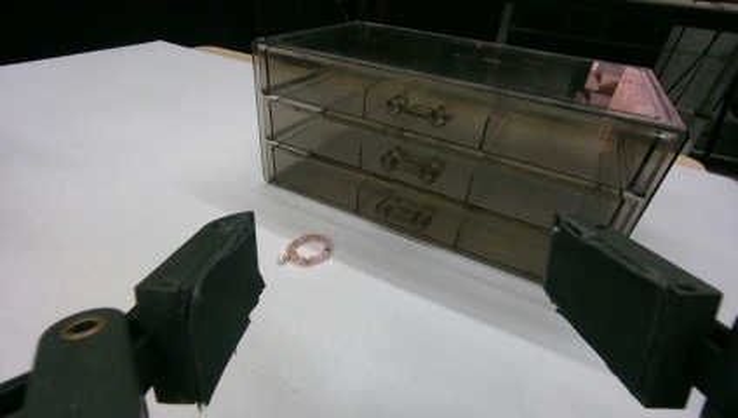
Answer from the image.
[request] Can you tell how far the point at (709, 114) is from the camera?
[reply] ~123.5 cm.
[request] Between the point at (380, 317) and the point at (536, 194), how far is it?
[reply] ~10.5 cm.
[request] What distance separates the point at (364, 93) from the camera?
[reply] ~21.8 cm.
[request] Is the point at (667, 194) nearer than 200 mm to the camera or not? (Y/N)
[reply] N.
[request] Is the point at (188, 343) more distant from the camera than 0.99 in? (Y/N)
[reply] Y.
